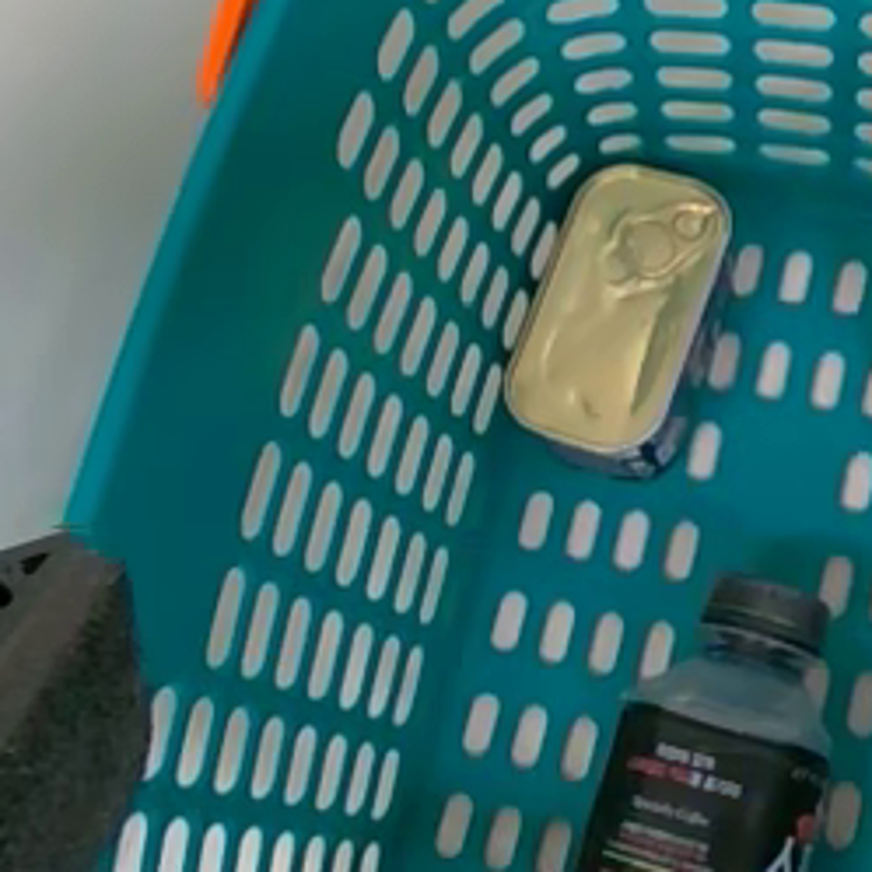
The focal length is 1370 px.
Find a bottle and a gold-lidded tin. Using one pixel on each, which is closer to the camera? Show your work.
Bottle: pixel (712, 786), depth ≈ 39.4 cm
Gold-lidded tin: pixel (618, 334), depth ≈ 46.1 cm
Comparison: 39.4 < 46.1
Closer: bottle
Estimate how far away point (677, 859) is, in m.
0.390
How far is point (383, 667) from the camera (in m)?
0.436
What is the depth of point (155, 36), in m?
0.432
